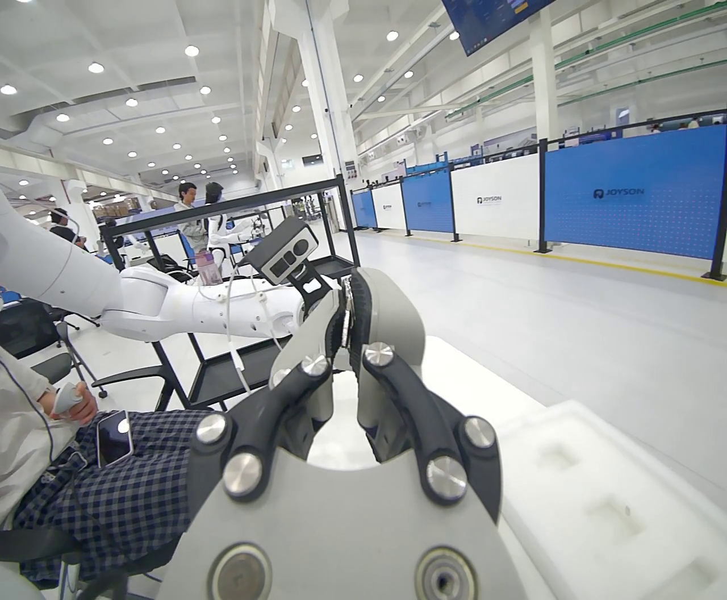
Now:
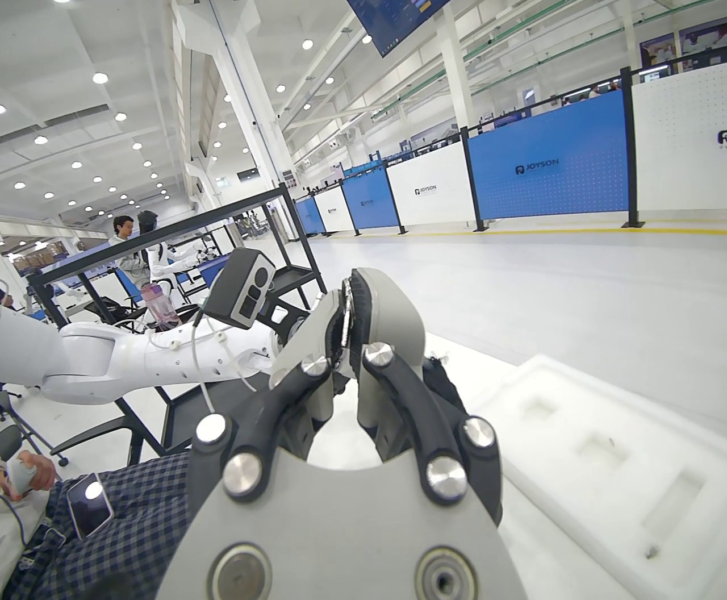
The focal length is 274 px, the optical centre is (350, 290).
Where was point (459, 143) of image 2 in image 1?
[535, 155]
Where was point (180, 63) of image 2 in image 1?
[266, 44]
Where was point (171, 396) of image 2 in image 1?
[205, 356]
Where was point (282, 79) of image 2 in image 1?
[361, 69]
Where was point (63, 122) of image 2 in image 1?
[154, 88]
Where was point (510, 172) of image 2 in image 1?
[587, 194]
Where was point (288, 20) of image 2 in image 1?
[377, 11]
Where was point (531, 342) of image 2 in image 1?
[572, 382]
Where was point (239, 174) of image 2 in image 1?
[304, 158]
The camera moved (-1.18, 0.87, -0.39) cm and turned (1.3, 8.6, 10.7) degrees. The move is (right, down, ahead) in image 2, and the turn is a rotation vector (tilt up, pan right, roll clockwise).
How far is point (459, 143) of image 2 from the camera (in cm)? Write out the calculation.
In image 1: (535, 155)
Lens distortion: too large to triangulate
Depth ≈ 343.2 cm
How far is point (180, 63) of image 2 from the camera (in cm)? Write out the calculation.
In image 1: (266, 44)
Lens distortion: too large to triangulate
Depth ≈ 362.8 cm
